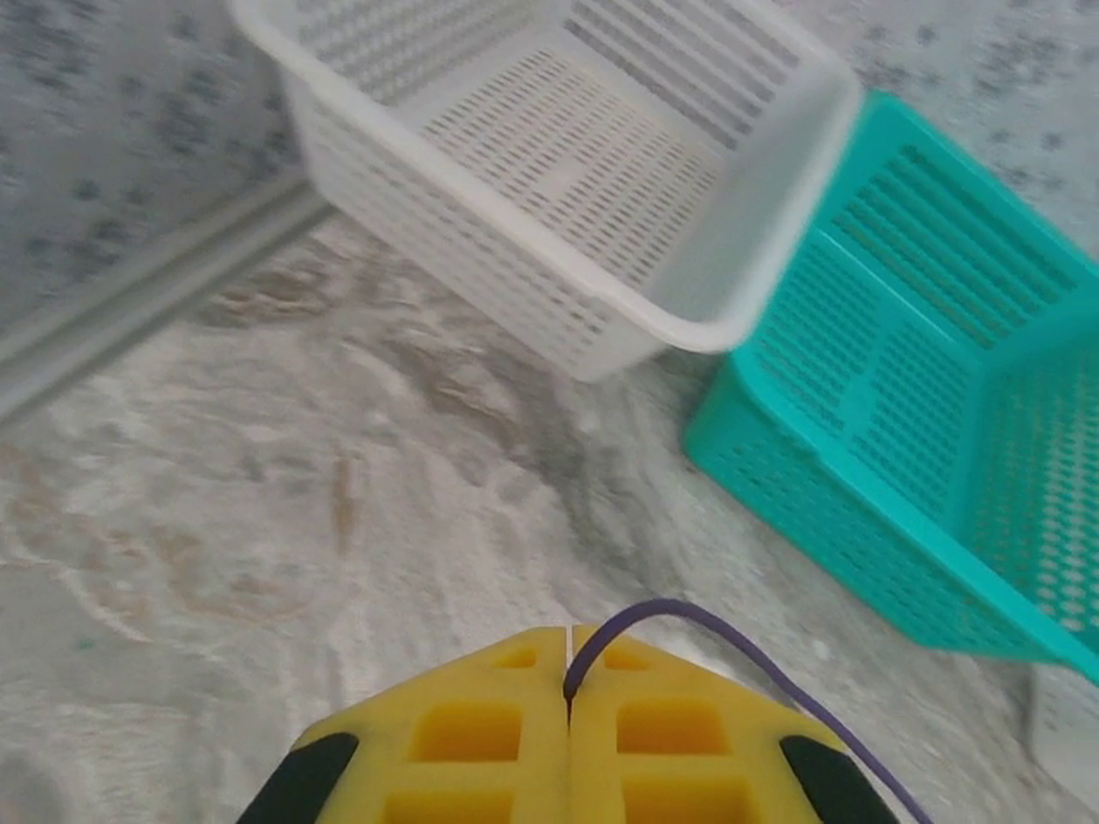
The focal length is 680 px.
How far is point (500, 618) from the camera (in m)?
0.303
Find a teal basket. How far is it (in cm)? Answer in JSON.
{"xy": [902, 419], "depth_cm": 48.1}
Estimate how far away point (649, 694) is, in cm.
7.1
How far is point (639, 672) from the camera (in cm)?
7.7
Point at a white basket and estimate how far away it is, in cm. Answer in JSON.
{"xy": [605, 167], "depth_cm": 47.6}
